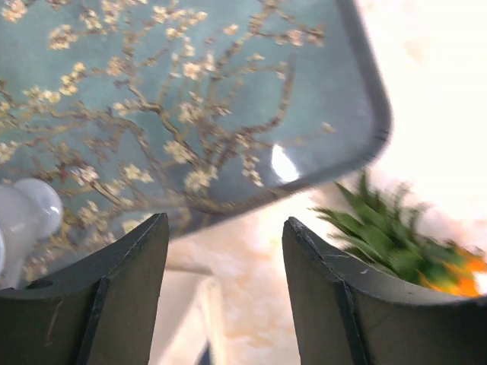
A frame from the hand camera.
Relative to the pineapple, does the gripper go toward or away from it when sliding slightly right in the camera's view? toward
To tow the pineapple toward the nearer side edge of the picture, do you pull it left? no
